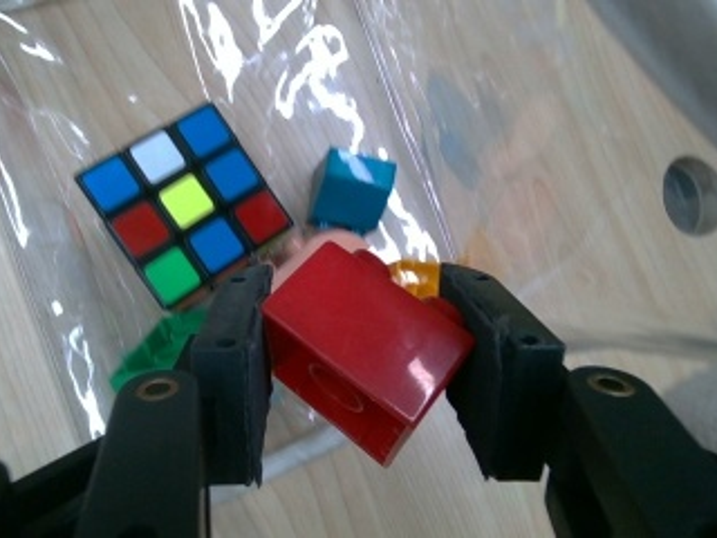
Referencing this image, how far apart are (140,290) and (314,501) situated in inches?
4.96

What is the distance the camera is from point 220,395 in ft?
0.222

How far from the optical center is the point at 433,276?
0.759 feet

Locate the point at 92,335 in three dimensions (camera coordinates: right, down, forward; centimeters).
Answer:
(-11.6, 2.9, 20.2)

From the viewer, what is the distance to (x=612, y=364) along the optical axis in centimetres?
28.7

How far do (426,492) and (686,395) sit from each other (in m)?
0.169

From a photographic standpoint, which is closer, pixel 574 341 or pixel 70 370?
pixel 70 370

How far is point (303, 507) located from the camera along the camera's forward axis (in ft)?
0.733

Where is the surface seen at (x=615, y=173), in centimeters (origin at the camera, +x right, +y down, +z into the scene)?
(15.1, -5.6, 30.1)

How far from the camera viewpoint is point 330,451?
230mm

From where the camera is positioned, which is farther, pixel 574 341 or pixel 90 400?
pixel 574 341

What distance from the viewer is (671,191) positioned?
315 millimetres

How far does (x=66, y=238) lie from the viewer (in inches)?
7.96

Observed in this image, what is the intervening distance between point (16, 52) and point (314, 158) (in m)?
0.142

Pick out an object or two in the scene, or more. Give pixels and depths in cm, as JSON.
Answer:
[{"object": "puzzle cube", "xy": [182, 202], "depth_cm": 16.4}, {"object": "blue block", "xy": [350, 191], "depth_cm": 21.7}]

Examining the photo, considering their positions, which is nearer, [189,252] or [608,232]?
[189,252]

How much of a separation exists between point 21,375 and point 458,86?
257 millimetres

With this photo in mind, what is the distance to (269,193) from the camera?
174 millimetres
